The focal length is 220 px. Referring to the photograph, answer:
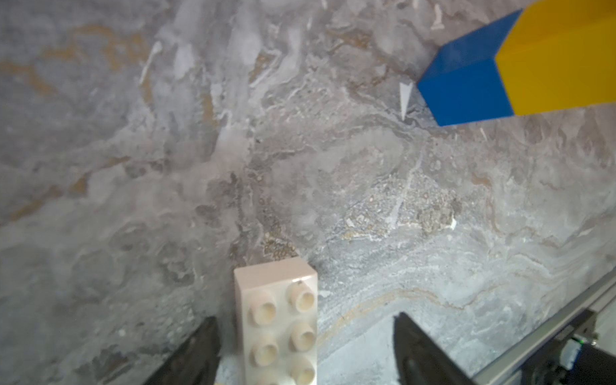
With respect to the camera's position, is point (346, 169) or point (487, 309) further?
point (487, 309)

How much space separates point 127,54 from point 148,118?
0.74 inches

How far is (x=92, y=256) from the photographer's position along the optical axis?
0.243 feet

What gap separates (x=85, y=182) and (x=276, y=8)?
3.57 inches

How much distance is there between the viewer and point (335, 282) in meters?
0.121

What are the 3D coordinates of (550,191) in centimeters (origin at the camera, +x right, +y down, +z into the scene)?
(24.5, -0.1, 22.9)

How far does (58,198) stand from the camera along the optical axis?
69 millimetres

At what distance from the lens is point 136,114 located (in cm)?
7.6

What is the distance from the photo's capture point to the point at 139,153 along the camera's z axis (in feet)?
0.253

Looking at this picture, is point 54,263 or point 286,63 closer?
point 54,263

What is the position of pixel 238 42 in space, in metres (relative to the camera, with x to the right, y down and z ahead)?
(-0.027, -0.054, 0.087)

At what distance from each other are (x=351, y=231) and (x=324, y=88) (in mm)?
69

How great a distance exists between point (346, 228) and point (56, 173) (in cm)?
11.3

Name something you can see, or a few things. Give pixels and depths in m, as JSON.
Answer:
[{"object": "tabletop", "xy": [372, 199], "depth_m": 0.126}, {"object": "white brick", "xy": [278, 324], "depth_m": 0.092}]

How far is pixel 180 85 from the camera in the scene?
0.263 feet

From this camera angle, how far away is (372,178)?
0.408ft

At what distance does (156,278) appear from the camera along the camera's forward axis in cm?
8.3

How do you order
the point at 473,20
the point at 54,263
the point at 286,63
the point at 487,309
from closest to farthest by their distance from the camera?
the point at 54,263 → the point at 286,63 → the point at 473,20 → the point at 487,309
